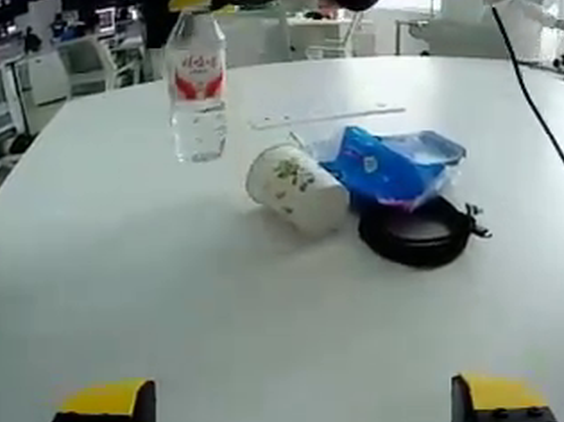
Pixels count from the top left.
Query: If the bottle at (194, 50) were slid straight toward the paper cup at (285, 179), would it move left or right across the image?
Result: right
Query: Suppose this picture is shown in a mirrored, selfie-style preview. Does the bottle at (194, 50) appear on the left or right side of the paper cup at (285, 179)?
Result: right
